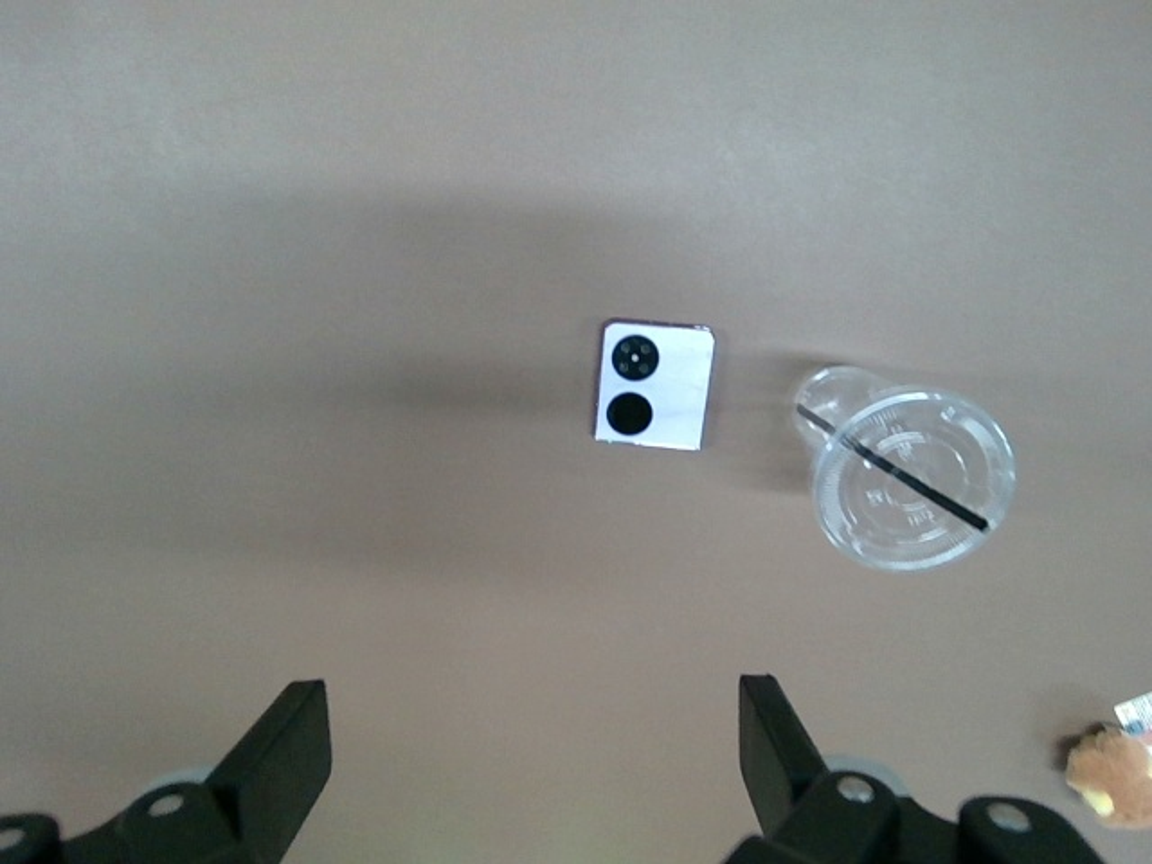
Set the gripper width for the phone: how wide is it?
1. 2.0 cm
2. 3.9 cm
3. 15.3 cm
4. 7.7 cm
4. 7.7 cm

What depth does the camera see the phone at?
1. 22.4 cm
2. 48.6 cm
2. 48.6 cm

